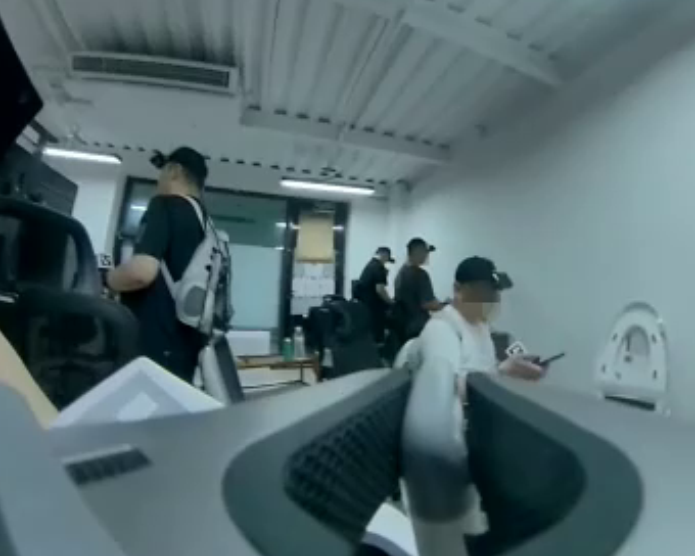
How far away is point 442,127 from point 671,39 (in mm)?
2352

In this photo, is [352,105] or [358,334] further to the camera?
[352,105]

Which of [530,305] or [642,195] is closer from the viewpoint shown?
[642,195]

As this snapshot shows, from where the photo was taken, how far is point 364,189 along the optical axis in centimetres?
395.3

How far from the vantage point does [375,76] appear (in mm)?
2266

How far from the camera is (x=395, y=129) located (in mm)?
3131

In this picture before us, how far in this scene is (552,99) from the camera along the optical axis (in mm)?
1782

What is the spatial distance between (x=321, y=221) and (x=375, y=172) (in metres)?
1.042

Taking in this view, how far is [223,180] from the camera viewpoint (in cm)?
428.9

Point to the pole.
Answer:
(438, 479)

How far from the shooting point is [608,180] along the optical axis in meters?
1.416

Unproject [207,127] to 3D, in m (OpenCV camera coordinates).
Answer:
(-1.684, -1.610, 3.295)

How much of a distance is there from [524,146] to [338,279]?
310.0 centimetres

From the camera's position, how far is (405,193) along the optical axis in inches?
173.78

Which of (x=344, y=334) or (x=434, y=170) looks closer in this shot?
(x=344, y=334)

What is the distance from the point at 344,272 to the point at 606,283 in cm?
342.6

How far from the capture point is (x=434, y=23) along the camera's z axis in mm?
1404

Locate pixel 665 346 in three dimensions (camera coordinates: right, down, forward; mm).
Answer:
(1405, 417, 961)
